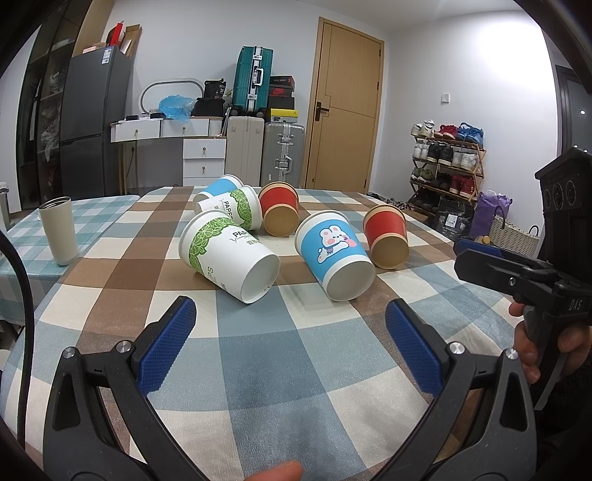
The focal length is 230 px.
(1) please estimate depth for point (247, 421)
Solution: 0.12 m
(2) please estimate depth for point (409, 136)
Solution: 2.31 m
(3) please estimate depth for point (448, 231)
Solution: 1.62 m
